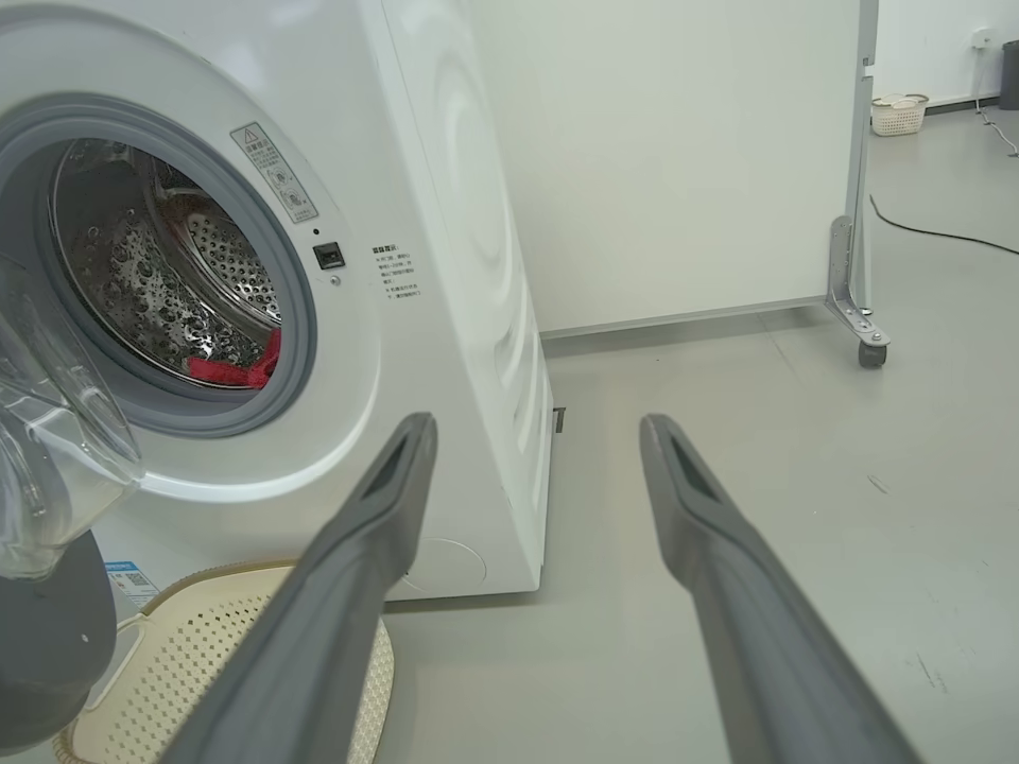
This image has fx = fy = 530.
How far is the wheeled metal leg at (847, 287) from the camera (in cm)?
93.3
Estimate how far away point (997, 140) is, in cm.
176.4
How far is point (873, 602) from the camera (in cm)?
54.1
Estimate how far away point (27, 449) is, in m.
0.313
